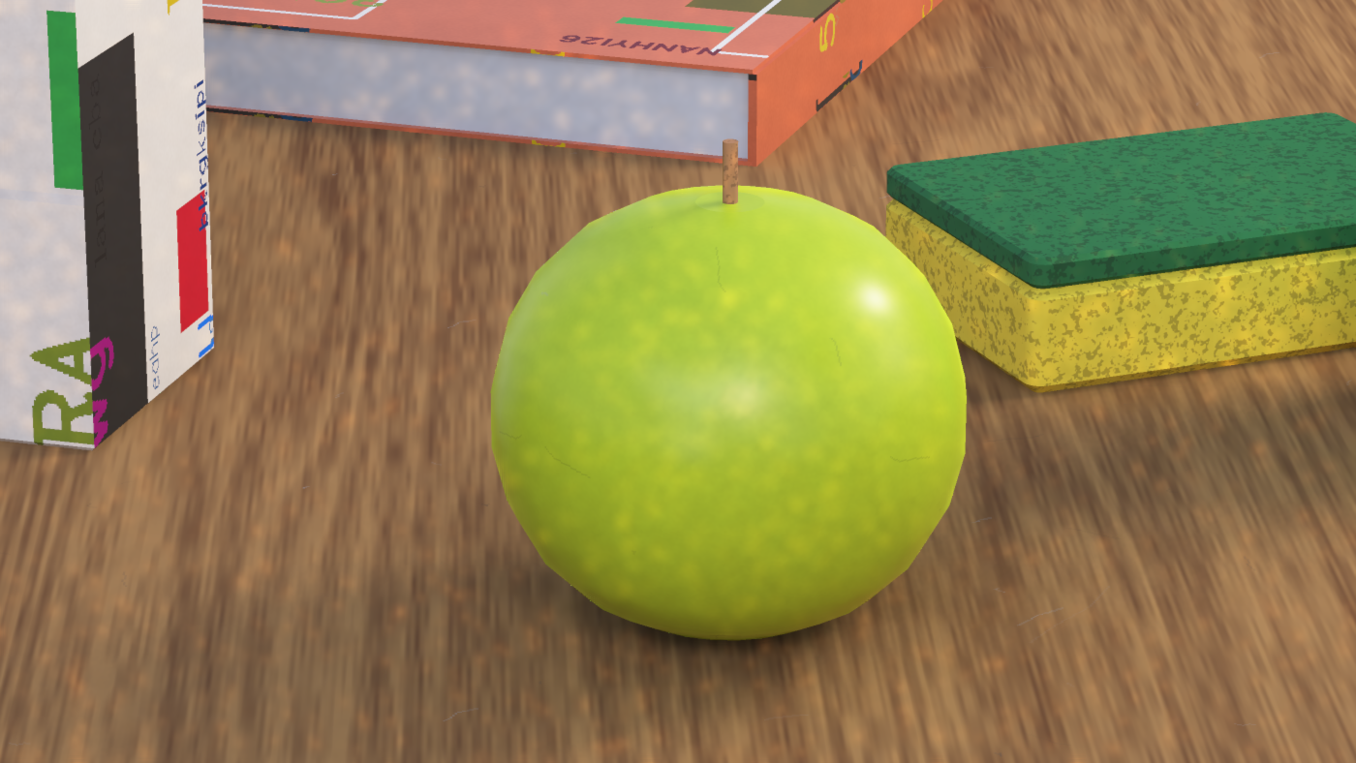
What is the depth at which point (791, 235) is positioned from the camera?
2.393 ft

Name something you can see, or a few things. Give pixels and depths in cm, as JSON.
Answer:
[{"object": "sponge", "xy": [1141, 249], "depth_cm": 86.4}]

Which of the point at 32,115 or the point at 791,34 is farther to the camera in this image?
the point at 791,34

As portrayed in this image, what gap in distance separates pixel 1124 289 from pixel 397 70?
226 millimetres

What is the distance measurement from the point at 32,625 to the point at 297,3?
1.046 ft

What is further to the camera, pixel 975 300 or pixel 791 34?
pixel 791 34

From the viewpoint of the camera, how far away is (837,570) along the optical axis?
0.728m

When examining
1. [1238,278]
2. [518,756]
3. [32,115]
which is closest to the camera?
[518,756]

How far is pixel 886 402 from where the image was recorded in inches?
28.42

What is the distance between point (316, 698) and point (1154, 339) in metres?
0.212

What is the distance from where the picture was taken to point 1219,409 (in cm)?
85.9

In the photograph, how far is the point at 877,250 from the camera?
0.737 m

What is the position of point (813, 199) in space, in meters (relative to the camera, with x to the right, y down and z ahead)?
(0.022, -0.030, 0.748)

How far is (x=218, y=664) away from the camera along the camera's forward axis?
0.743 m

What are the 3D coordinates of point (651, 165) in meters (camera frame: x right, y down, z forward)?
(-0.006, -0.047, 1.007)

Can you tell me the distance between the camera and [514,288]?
36.45 inches

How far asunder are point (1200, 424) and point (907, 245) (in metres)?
0.084

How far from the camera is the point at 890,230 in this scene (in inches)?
35.97
